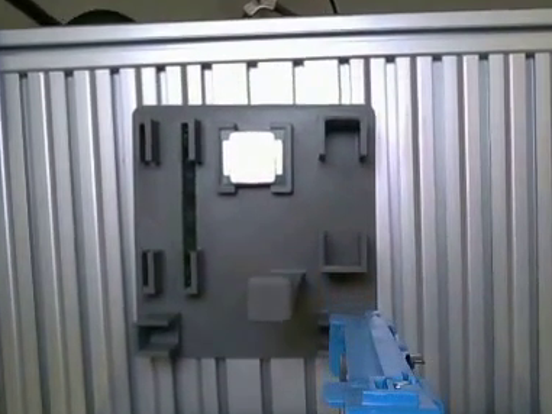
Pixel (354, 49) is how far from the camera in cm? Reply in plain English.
50.1 cm, roughly.
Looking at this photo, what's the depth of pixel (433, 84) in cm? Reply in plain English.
Pixel (433, 84) sits about 49.6 cm away.
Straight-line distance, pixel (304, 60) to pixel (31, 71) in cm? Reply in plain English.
It comes to 23.6 cm.
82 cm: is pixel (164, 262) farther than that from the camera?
no
